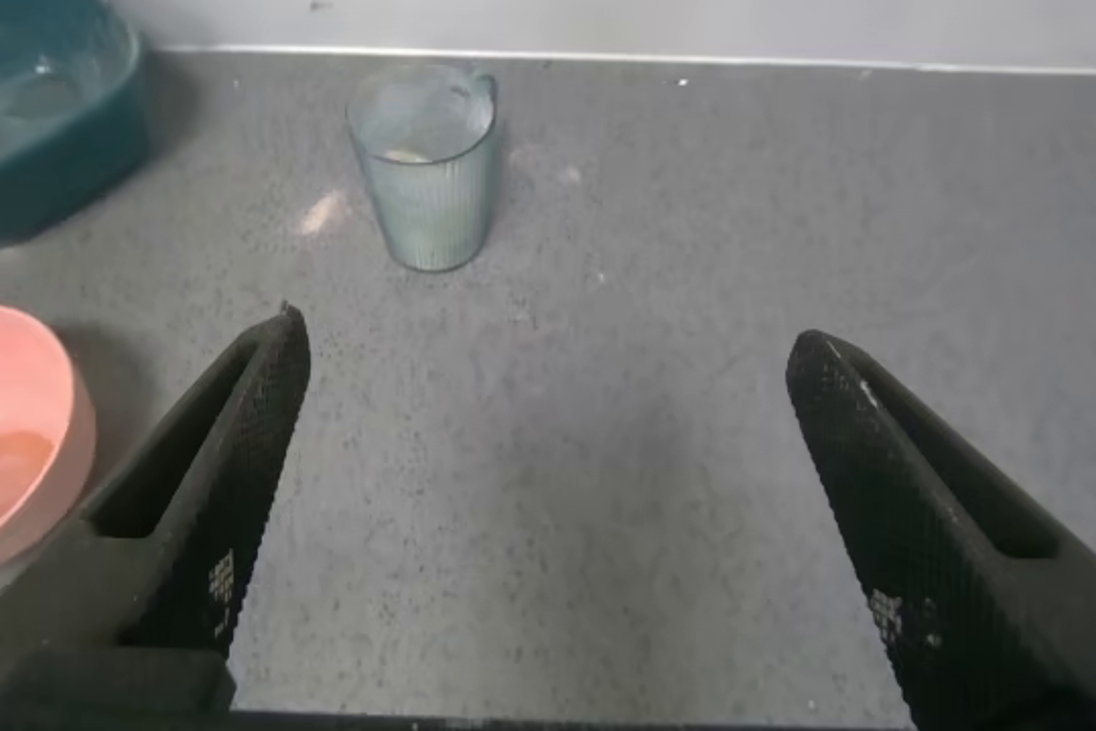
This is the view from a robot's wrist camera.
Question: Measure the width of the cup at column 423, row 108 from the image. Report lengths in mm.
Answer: 77

